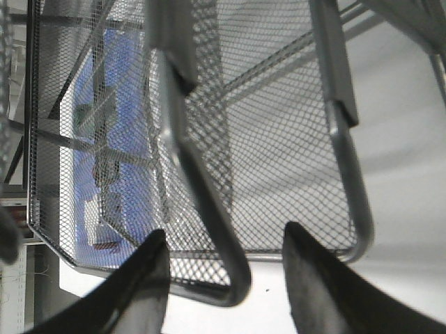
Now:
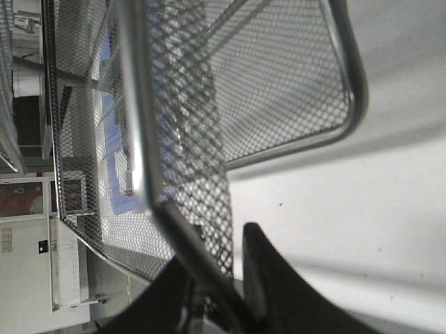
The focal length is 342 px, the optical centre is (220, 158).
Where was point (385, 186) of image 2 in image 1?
hidden
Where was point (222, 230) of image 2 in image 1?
moved
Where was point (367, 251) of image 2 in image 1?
out of view
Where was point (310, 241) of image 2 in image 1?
out of view
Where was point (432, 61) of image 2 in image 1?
[426, 208]
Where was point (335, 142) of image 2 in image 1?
hidden
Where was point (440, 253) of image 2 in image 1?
out of view
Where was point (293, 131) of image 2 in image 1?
hidden
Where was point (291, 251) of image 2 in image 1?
out of view
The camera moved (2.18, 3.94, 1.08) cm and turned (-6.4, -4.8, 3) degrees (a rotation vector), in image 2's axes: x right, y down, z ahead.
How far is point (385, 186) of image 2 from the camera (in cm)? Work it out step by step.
Match in image 1: hidden, so can't triangulate
Estimated depth ≈ 16.1 cm
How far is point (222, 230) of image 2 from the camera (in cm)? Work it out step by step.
Match in image 1: it moved, so can't triangulate
Estimated depth ≈ 8.8 cm
